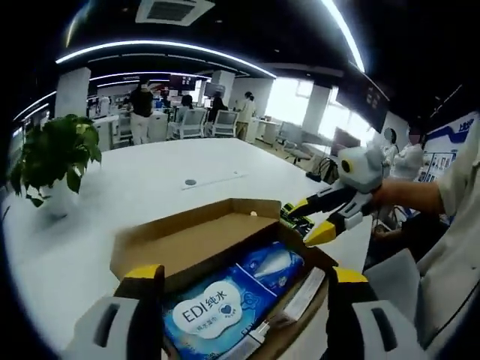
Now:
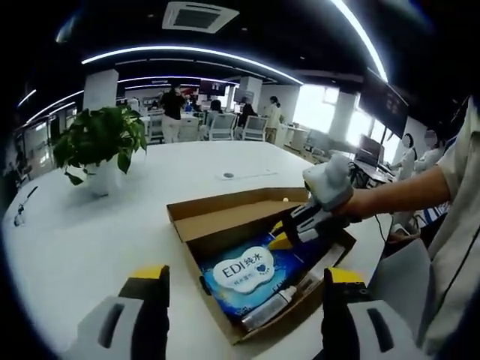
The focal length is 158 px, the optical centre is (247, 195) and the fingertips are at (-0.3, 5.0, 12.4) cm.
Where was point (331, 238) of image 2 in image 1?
[310, 262]
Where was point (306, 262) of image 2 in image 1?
[279, 295]
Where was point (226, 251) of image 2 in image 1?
[185, 290]
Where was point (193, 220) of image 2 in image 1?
[147, 250]
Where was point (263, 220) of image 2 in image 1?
[227, 248]
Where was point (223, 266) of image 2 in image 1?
[182, 309]
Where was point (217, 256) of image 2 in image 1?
[176, 296]
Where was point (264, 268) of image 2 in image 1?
[230, 310]
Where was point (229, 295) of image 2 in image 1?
[194, 341]
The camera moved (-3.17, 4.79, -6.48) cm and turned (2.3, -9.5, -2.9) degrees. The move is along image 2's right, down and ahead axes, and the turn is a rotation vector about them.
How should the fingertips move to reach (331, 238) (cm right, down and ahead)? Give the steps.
Match in image 1: (310, 262)
Lens distortion: large, but it has little effect on this depth
Without the rotation = (310, 262) rotated by (-2.3, 9.5, 2.9) degrees = (340, 280)
Disparity in y = 280 - 238 = 42 px
Pixels from centre = 280 - 195 = 85 px
Depth = (focal length · move down - pixels from centre · move ahead) / disparity = (158 · 4.79 - 85 · (-6.48)) / 42 = (756.82 - (-550.8)) / 42 = 1307.62 / 42 = 31.1 cm
Right of the camera ≈ 18.7 cm
Down from the camera ≈ 9.7 cm
From the fingertips = (right, down, depth) - fingertips = (18.7, 9.7, 31.1) - (-0.3, 5.0, 12.4) = (19.0, 4.7, 18.7) cm
Between the fingers? no
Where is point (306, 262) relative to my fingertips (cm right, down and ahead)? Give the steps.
Match in image 1: (279, 295)
Lens distortion: too large to triangulate
Depth by eye ≈ 26.1 cm
Right of the camera ≈ 10.9 cm
Down from the camera ≈ 12.3 cm
From the fingertips = (right, down, depth) - fingertips = (10.9, 12.3, 26.1) - (-0.3, 5.0, 12.4) = (11.2, 7.3, 13.7) cm
Between the fingers? no
